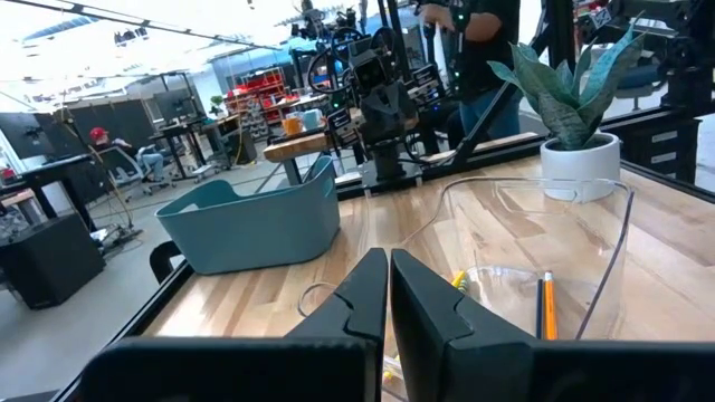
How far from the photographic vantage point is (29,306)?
2.923 metres

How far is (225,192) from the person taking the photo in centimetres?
68.5

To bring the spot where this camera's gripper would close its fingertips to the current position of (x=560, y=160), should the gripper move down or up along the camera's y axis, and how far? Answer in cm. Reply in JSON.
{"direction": "up", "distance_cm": 8.1}

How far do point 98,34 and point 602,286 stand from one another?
600.2 cm

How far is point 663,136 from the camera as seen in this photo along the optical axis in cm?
70.1

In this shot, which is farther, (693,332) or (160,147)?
(160,147)

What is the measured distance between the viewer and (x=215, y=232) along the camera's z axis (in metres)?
0.536

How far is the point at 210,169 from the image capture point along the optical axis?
5.439 m

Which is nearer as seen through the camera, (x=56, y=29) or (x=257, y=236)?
(x=257, y=236)

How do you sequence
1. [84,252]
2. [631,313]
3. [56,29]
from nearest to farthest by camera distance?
[631,313] < [84,252] < [56,29]

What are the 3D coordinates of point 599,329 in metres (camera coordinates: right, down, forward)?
(0.201, 0.106, 0.300)

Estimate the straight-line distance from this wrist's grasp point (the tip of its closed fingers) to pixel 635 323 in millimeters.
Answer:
299

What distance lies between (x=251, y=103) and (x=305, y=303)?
16.973 ft

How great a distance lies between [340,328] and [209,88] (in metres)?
5.723

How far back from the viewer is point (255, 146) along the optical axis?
17.752 ft

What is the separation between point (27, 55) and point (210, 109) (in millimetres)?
2142

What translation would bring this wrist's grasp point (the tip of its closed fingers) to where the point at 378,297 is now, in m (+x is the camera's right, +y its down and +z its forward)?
(-0.006, 0.000, -0.035)

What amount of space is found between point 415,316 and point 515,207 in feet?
1.714

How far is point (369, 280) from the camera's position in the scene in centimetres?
8.3

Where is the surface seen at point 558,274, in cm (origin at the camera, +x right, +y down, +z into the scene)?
(20.9, 7.4, 37.9)

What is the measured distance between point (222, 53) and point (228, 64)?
15.7cm

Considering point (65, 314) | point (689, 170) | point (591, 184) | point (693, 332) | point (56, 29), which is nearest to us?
point (693, 332)

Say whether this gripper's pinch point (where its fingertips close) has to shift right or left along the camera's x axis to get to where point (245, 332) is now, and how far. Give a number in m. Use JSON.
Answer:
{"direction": "left", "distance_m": 0.145}

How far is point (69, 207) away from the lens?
3.790 meters

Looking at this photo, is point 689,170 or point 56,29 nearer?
point 689,170

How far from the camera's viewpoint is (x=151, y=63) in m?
4.874

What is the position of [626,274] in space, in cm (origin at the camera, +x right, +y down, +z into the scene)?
(26.2, 6.9, 35.3)
